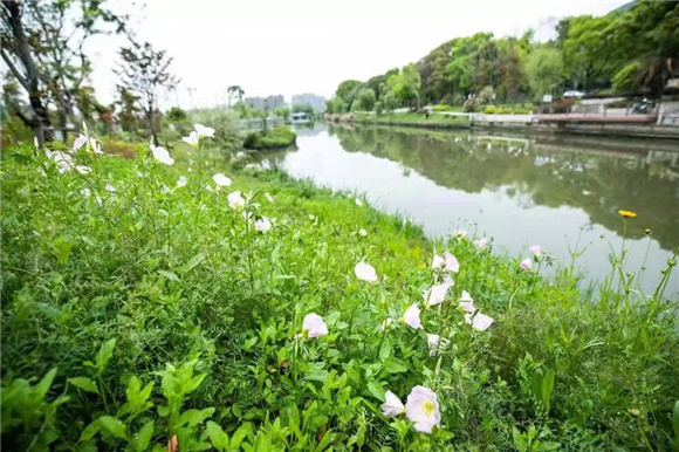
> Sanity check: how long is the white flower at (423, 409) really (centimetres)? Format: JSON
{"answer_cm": 5.0}
